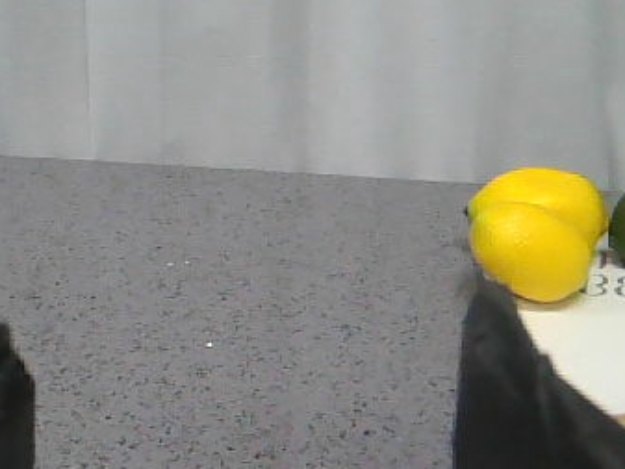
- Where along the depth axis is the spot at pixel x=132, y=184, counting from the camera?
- Around 72.1 cm.
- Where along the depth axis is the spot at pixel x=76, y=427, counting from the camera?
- Around 44.5 cm.
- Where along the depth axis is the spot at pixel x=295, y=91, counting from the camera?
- Around 73.2 cm.
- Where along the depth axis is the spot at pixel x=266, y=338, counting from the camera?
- Around 52.7 cm.
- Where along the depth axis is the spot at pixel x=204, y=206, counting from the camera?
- Around 69.2 cm.
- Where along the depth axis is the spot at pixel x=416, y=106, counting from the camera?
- Around 73.5 cm.
